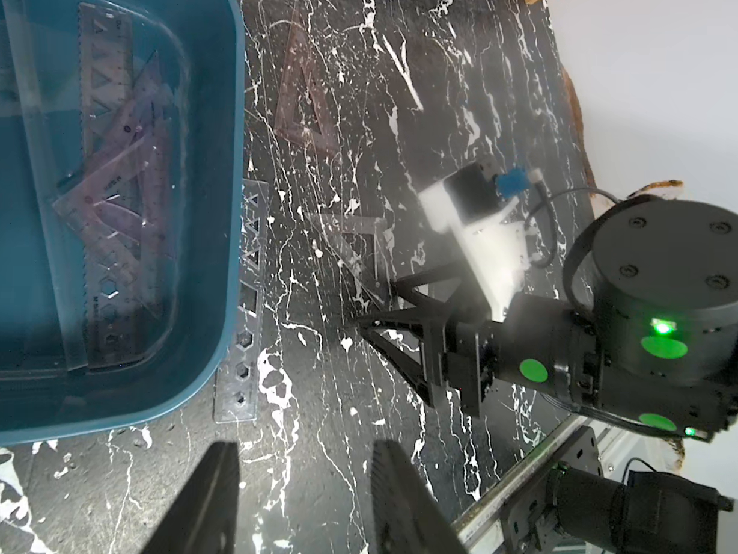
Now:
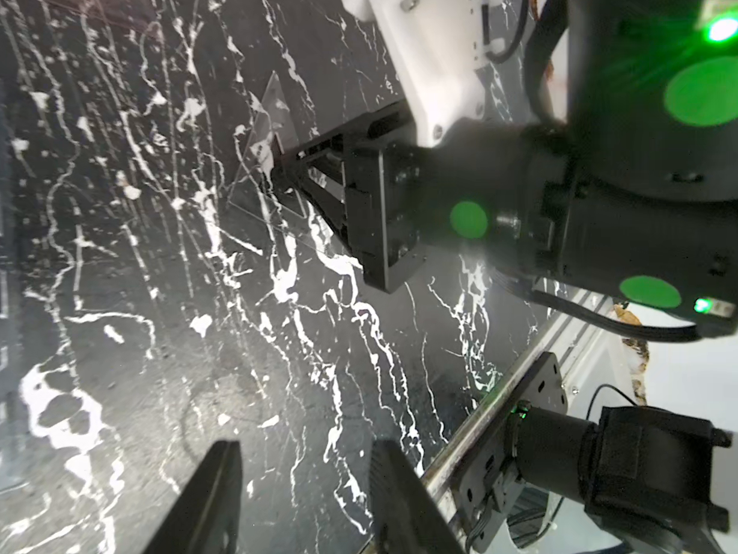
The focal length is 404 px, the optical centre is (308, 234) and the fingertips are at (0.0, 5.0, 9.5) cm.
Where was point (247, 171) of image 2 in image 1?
[380, 248]
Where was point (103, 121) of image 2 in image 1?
[309, 209]
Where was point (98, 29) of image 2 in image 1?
[311, 156]
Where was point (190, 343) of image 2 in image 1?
[339, 354]
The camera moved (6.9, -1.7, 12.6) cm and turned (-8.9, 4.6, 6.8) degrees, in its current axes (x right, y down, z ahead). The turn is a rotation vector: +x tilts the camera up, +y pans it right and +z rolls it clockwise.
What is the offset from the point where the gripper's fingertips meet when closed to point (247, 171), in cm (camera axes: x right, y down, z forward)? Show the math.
Same point in image 1: (380, 248)
Lens distortion: small
Corrected for the turn = (380, 248) rotated by (8.9, -4.6, -6.8) degrees = (345, 179)
Parallax in x = 345 - 247 = 98 px
Pixels from centre = 345 - 308 = 37 px
Depth = (focal length * move right - pixels from centre * move ahead) / parallax = (404 * 6.9 - 37 * 12.6) / 98 = (2787.6 - 466.2) / 98 = 2321.4 / 98 = 23.7 cm
Right of the camera: about -3.6 cm
Down from the camera: about -3.5 cm
From the fingertips = (right, down, depth) - fingertips = (-3.6, -3.5, 23.7) - (0.0, 5.0, 9.5) = (-3.6, -8.5, 14.2) cm
Between the fingers? no
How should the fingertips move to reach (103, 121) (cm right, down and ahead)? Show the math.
Same point in image 1: (309, 209)
Lens distortion: small
Corrected for the turn = (309, 209) rotated by (8.9, -4.6, -6.8) degrees = (269, 147)
Parallax in x = 269 - 103 = 166 px
Pixels from centre = 269 - 308 = -39 px
Depth = (focal length * move right - pixels from centre * move ahead) / parallax = (404 * 6.9 - (-39) * 12.6) / 166 = (2787.6 - (-491.4)) / 166 = 3279 / 166 = 19.8 cm
Right of the camera: about -10.0 cm
Down from the camera: about -5.2 cm
From the fingertips = (right, down, depth) - fingertips = (-10.0, -5.2, 19.8) - (0.0, 5.0, 9.5) = (-10.0, -10.2, 10.3) cm
Between the fingers? no
